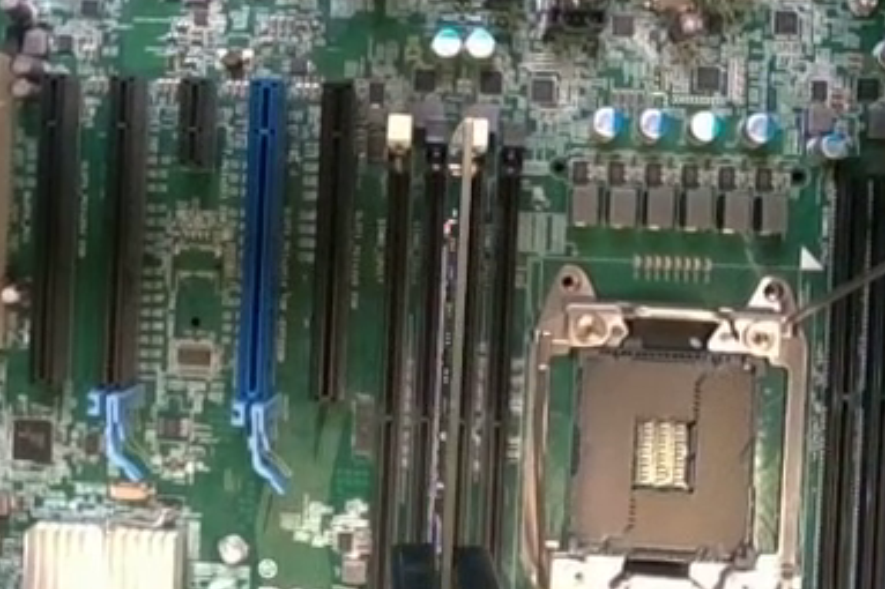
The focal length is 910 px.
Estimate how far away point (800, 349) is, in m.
0.253
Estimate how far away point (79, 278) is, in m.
0.268
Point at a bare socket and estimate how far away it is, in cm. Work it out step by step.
Location: (659, 453)
Edges: (522, 457), (801, 468)
Size in the image = sqrt((801 - 522)^2 + (468 - 457)^2) = 279 px
Physical size: about 7.8 cm
Depth = focal length * physical size / size in the image = 910 * 7.8 / 279 = 25.4 cm
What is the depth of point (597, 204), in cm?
25.3
